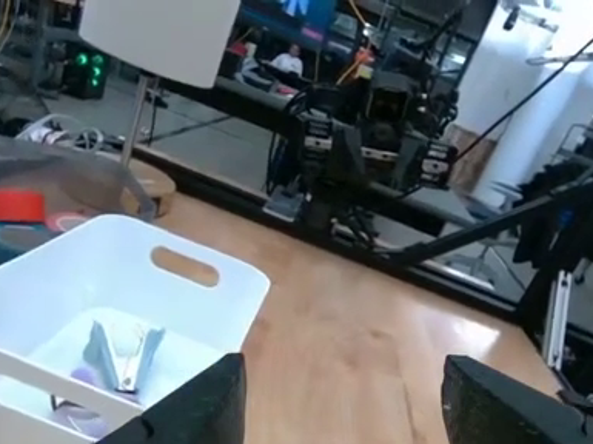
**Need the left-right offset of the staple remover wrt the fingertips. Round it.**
5 inches to the left

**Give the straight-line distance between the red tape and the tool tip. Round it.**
16 inches

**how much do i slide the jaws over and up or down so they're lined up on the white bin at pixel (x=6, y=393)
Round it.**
6 inches to the left and 3 inches down

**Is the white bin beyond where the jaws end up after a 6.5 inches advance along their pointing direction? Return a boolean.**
False

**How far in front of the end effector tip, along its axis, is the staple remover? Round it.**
8 inches

